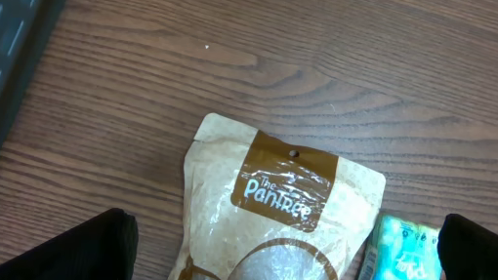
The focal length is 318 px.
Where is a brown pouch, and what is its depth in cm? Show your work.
Location: (275, 213)
Endpoints: (184, 200), (352, 258)
Size in the image = √((352 - 184)² + (258 - 200)²) = 178 px
Real size ≈ 13.2 cm
Depth = focal length × real size / size in the image = 318 × 13.2 / 178 = 23.6 cm
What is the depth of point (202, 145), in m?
0.24
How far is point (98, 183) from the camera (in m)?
0.24
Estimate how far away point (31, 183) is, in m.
0.24
